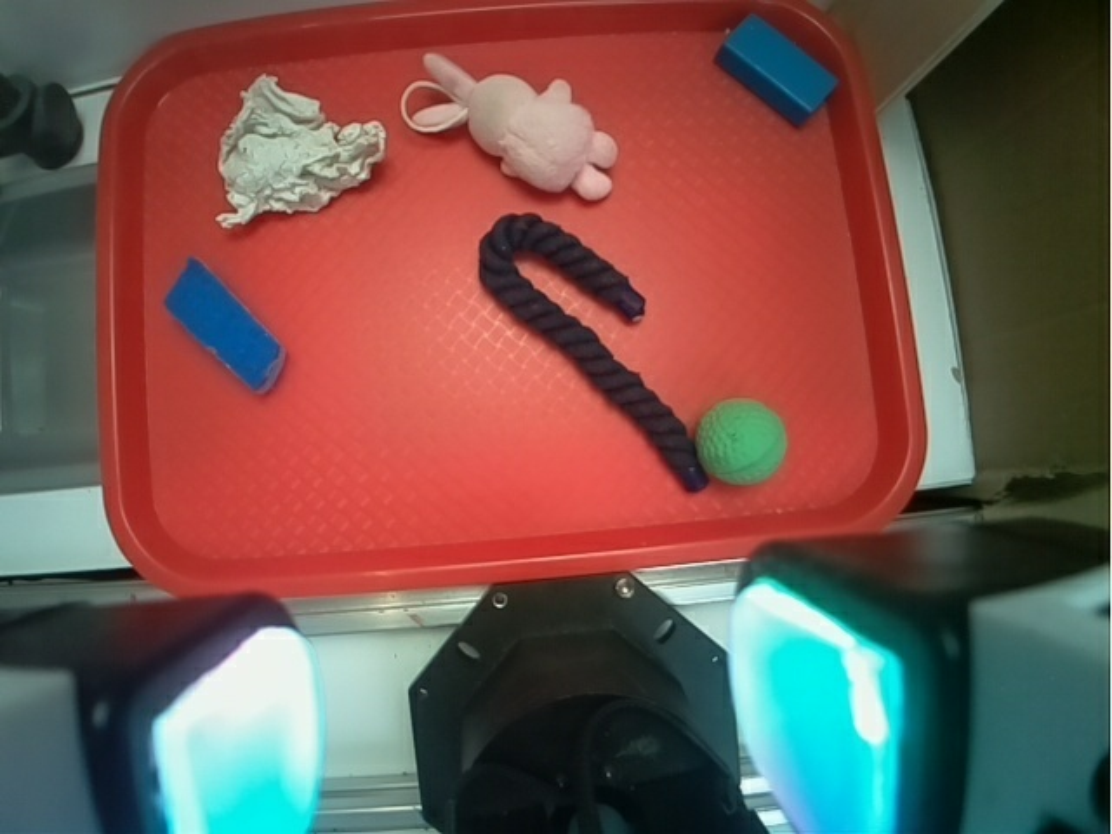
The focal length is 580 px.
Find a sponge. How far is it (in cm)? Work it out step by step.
Position in the image: (223, 325)
Endpoints: (206, 347), (245, 307)
Size in the image = √((245 - 206)² + (347 - 307)²) = 56 px
Real size ≈ 2.7 cm
Depth = focal length × real size / size in the image = 580 × 2.7 / 56 = 28.0 cm
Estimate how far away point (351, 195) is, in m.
0.281
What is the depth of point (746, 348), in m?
0.279
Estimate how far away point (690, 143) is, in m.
0.284
